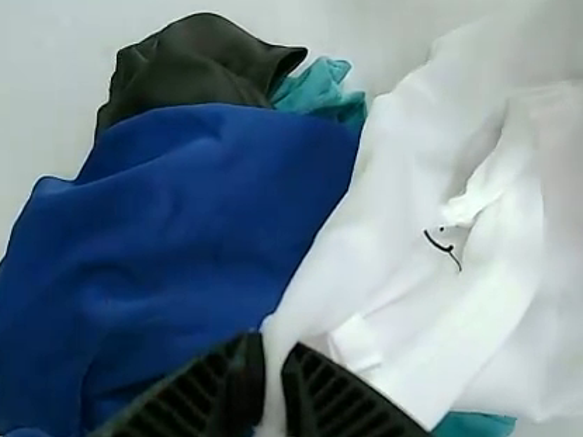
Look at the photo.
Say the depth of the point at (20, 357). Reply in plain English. Around 29.4 cm.
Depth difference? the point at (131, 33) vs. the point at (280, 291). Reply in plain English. Just about 10.6 cm.
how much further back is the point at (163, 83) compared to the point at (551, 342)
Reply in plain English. 4.9 cm more distance.
